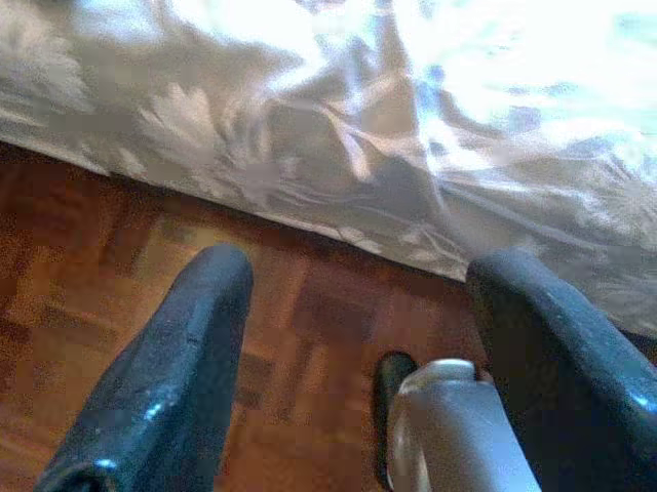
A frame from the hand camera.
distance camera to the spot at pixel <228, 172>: 0.343 meters
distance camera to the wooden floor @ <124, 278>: 0.672 meters
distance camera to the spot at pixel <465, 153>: 0.262 meters
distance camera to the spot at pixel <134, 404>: 0.054 meters
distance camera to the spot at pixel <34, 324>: 0.672 meters
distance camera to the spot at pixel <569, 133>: 0.249 meters
